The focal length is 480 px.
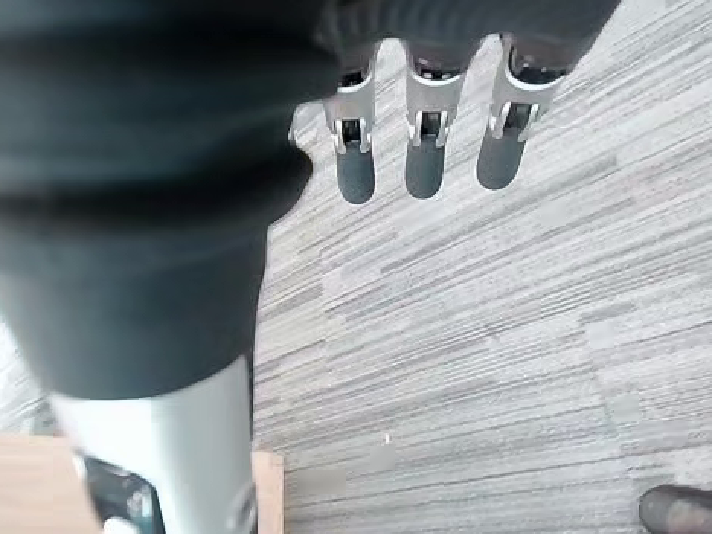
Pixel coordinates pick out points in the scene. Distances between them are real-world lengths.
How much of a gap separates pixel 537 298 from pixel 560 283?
0.031 metres

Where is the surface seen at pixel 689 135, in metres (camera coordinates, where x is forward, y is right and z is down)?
(0.593, 0.375, -0.146)

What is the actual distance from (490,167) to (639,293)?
46.7cm

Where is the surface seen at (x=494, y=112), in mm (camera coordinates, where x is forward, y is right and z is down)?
(162, 43, -48)

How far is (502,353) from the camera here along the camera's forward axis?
62.2 cm

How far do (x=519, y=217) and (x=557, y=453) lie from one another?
0.310m

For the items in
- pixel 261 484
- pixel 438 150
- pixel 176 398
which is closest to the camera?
pixel 176 398

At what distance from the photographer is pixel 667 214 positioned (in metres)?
0.577

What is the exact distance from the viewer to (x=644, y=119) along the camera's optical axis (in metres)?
0.632

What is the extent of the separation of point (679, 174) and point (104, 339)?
0.666 meters

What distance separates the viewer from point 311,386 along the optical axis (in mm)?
786

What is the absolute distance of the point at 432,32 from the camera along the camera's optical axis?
3.21 inches

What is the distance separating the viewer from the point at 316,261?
35.48 inches

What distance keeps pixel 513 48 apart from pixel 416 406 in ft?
1.927

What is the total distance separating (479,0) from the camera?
77 millimetres

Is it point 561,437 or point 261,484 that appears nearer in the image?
point 561,437

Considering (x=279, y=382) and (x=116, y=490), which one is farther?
(x=279, y=382)

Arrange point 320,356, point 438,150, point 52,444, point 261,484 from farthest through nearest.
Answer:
point 320,356 > point 261,484 > point 52,444 > point 438,150

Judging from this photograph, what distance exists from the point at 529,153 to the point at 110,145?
727 millimetres

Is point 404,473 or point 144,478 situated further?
point 404,473

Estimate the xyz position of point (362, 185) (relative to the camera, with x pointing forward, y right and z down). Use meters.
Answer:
(0.198, 0.002, -0.032)

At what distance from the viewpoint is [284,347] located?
2.840ft

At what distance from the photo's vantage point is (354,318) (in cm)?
79.0
